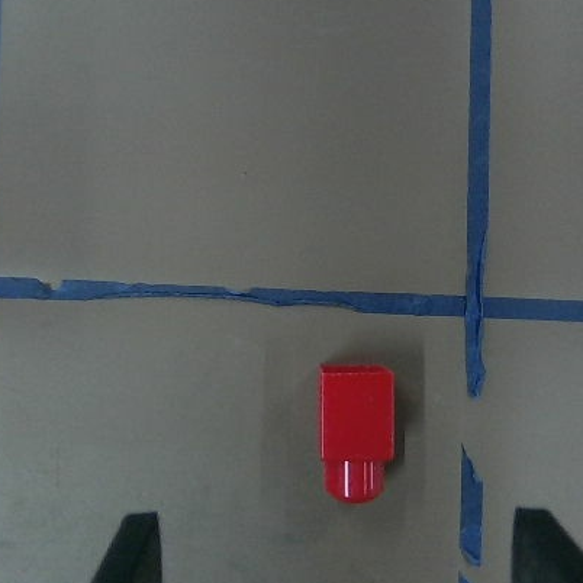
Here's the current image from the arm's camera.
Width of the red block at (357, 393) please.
roughly 3.0 cm
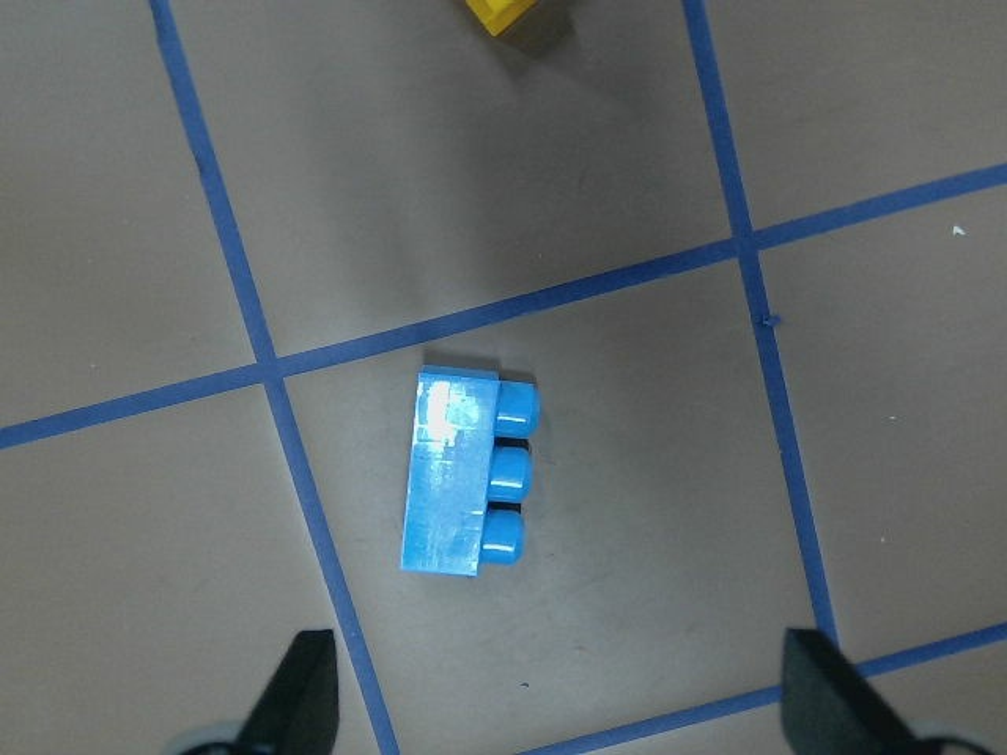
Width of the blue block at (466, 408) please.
roughly 5.7 cm
